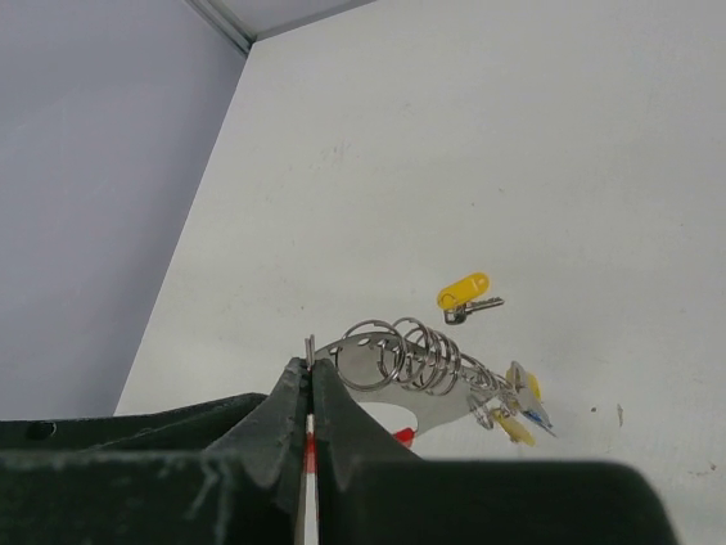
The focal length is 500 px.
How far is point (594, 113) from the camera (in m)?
0.42
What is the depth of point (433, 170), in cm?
51.0
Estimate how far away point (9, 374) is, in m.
0.67
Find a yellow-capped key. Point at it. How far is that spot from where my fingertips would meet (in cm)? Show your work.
Where the fingertips would meet: pixel (311, 371), depth ≈ 14.9 cm
Yellow-capped key: pixel (461, 292), depth ≈ 44.4 cm
Forward = object depth − fingertip depth = 44.4 − 14.9 = 29.5 cm
Right of the fingertips ≈ 13.0 cm
Down from the fingertips ≈ -3.5 cm
Total distance = √(forward² + right² + down²) = √(29.5² + 13.0² + (-3.5)²) = 32.4 cm
